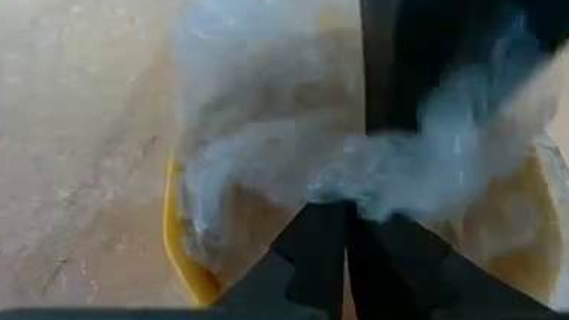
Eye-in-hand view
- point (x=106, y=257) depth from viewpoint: 181 millimeters
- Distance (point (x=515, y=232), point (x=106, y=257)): 137 millimeters
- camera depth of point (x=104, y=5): 231 millimeters
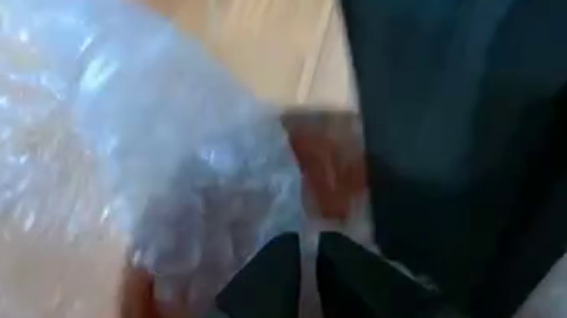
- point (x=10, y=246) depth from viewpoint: 193 millimeters
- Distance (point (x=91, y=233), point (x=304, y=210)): 113 millimeters
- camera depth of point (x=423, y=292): 79 millimeters
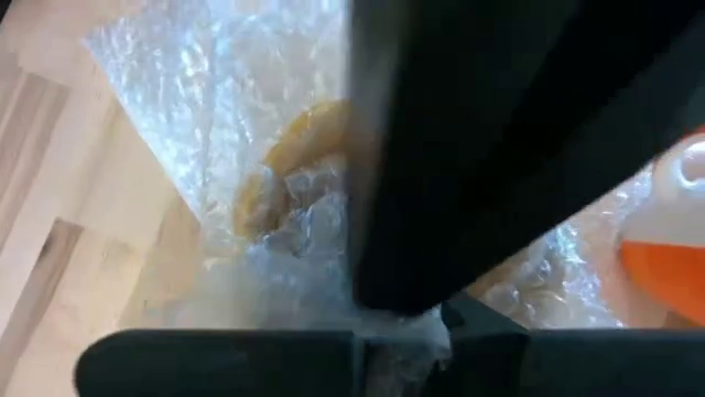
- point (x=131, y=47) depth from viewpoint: 159 millimeters
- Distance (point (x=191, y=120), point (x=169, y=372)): 150 millimeters
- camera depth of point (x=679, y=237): 164 millimeters
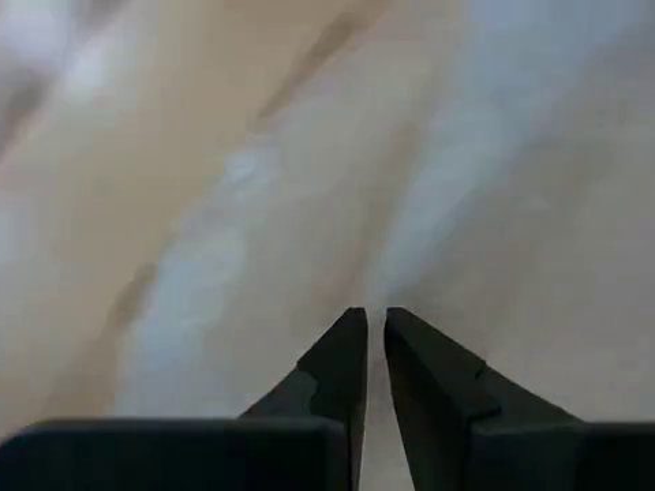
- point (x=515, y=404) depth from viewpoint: 61 millimeters
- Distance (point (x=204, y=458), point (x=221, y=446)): 2 millimeters
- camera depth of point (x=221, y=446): 34 millimeters
